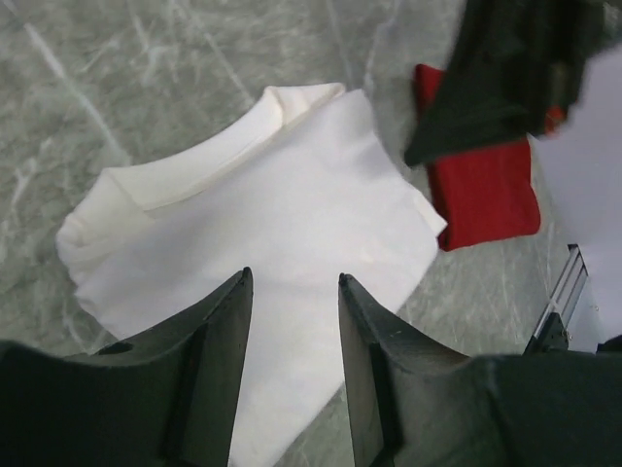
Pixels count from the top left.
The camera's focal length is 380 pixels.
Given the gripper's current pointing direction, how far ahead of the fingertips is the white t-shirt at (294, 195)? 0.127 metres.
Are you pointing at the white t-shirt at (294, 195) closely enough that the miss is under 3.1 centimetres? Nope.
